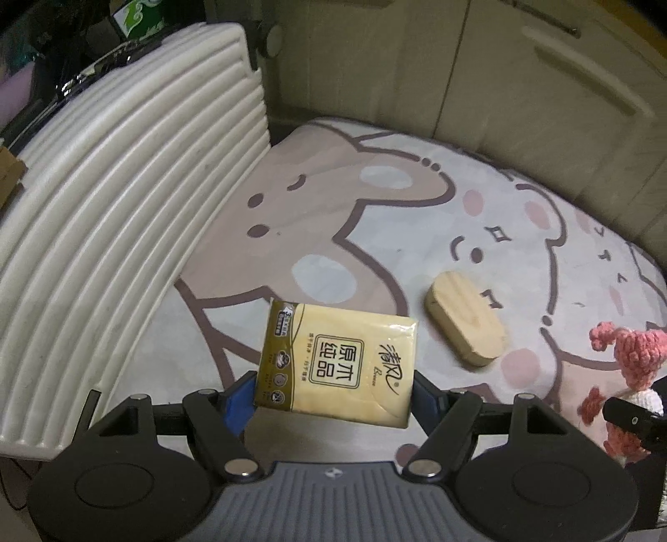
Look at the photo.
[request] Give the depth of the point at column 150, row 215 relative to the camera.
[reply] 24.2 centimetres.
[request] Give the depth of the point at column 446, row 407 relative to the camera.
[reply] 10.8 centimetres.
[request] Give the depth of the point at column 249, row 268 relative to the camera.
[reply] 30.0 centimetres.
